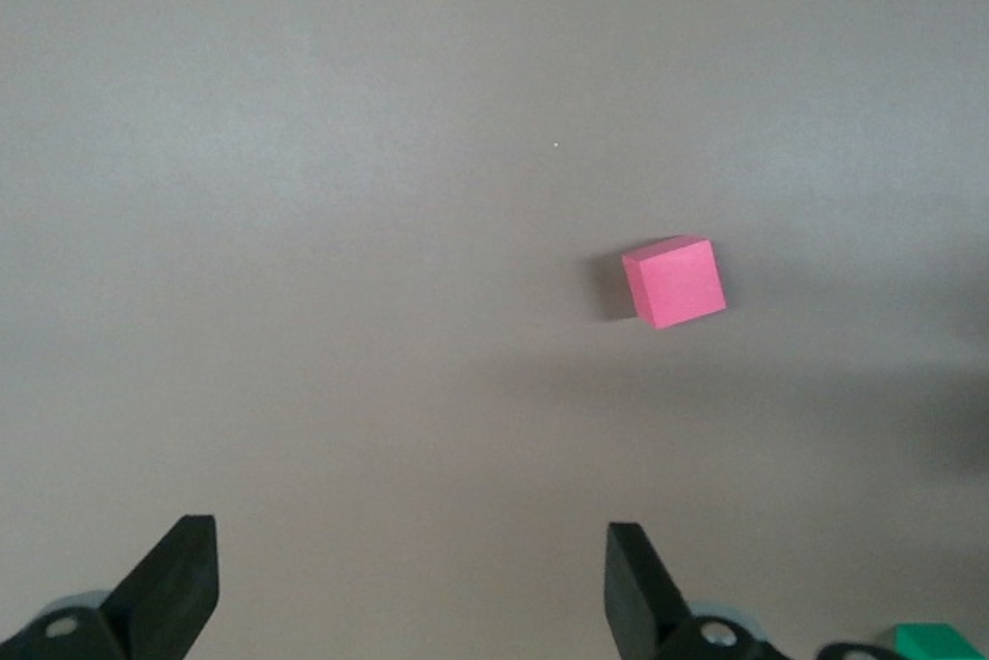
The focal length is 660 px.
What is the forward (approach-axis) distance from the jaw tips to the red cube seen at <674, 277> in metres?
0.378 meters
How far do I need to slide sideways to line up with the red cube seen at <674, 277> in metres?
right by 0.188 meters
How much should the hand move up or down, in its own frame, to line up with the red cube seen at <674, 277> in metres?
up by 0.055 meters
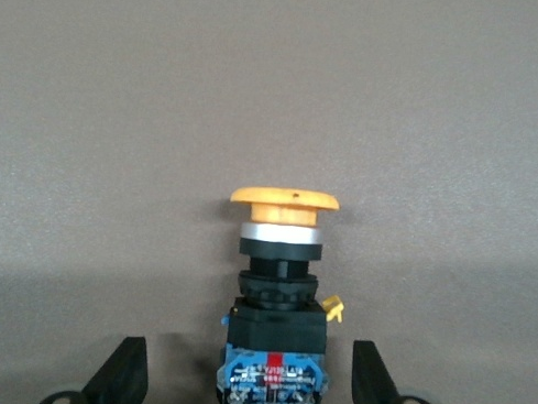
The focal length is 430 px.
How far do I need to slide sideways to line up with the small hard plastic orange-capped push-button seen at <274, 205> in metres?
right by 0.010 meters
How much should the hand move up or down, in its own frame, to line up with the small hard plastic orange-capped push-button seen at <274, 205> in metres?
up by 0.065 meters
